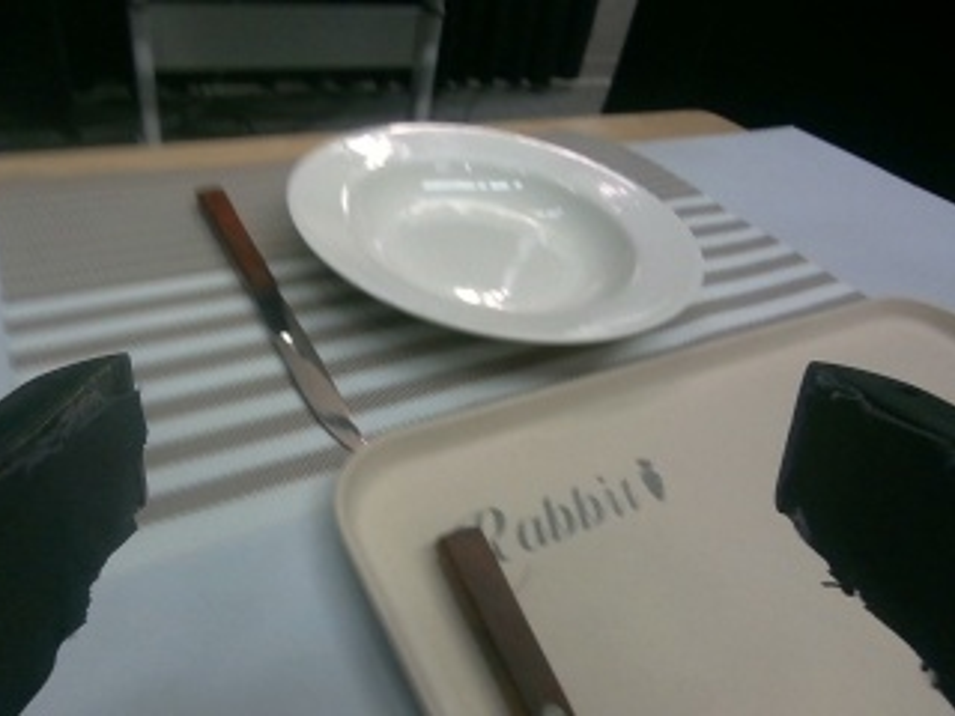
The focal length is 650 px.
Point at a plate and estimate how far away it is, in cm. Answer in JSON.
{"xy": [481, 228], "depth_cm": 37.6}
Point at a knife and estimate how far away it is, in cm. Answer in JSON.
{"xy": [317, 392], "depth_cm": 26.5}
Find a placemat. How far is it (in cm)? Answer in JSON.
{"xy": [117, 275], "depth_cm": 30.9}
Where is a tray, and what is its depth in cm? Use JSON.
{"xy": [607, 472], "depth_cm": 25.2}
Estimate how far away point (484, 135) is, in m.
0.412
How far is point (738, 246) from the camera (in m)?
0.421
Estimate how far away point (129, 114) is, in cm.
190.5
